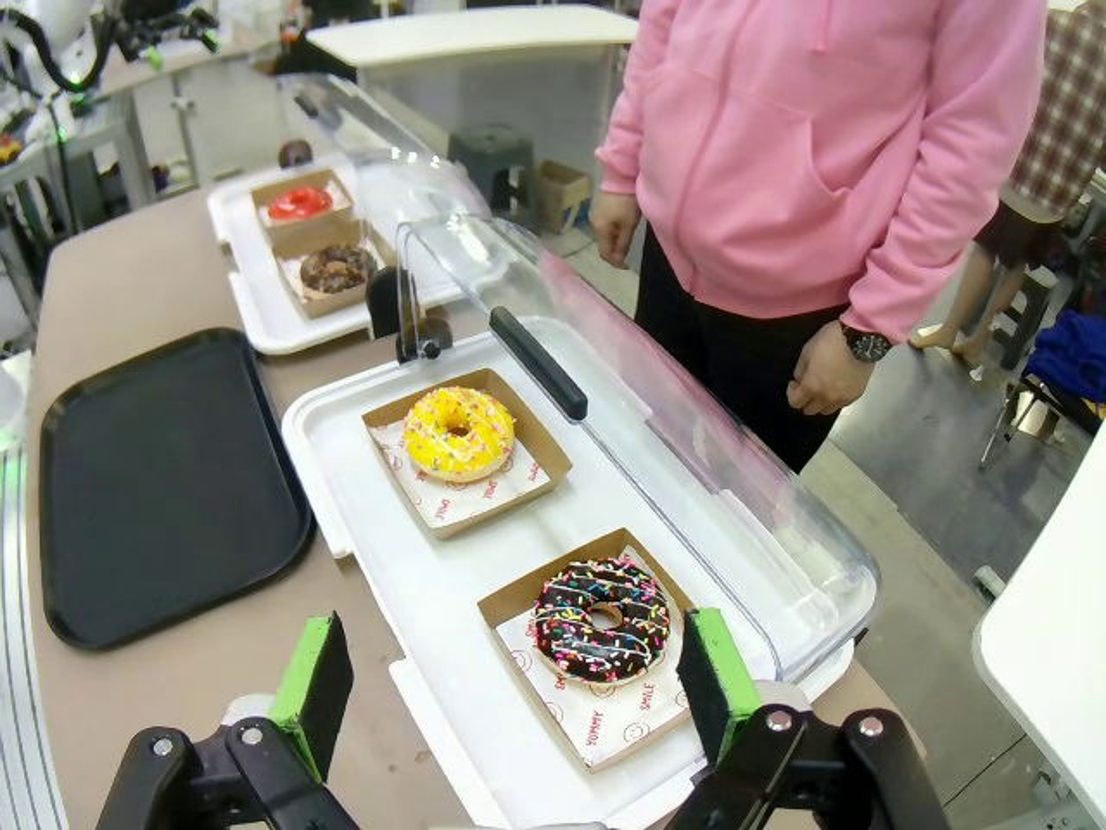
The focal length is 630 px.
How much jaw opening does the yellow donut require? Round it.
9 cm
